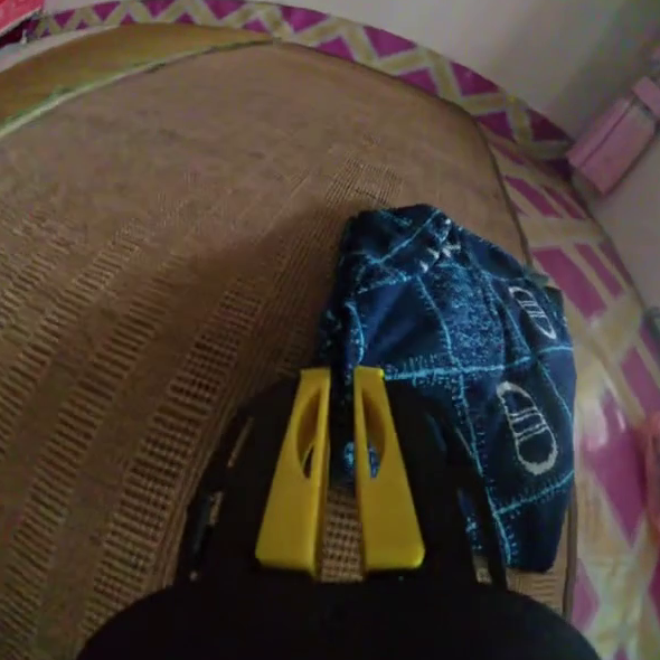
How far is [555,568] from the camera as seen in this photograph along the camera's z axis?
8.08 inches

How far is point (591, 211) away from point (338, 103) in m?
1.230

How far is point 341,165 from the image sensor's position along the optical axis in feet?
1.490

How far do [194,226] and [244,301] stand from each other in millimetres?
107

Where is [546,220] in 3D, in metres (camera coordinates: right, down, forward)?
(0.561, -0.304, 0.695)

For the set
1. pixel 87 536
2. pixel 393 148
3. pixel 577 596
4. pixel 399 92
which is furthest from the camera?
pixel 399 92

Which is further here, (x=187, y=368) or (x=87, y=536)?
(x=187, y=368)

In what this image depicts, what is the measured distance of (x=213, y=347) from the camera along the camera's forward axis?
0.230m

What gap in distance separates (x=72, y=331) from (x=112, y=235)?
0.351 ft

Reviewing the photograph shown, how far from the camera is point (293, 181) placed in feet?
1.265

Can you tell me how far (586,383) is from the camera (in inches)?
14.69

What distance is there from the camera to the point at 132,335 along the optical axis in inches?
8.49

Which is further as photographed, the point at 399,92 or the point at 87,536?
the point at 399,92

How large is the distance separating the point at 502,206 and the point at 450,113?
2.295 feet

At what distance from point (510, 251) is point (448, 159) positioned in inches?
11.97

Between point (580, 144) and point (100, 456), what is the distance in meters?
1.677

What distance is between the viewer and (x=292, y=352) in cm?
24.5

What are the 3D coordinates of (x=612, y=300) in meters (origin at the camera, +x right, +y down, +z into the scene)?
(0.708, -0.099, 0.605)

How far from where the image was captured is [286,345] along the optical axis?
0.248 meters

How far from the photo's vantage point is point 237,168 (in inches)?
14.57

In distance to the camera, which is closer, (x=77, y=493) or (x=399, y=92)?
(x=77, y=493)

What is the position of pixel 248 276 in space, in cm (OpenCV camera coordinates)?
(-7.2, -4.8, 27.7)

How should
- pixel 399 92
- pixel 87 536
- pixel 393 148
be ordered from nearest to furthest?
pixel 87 536
pixel 393 148
pixel 399 92
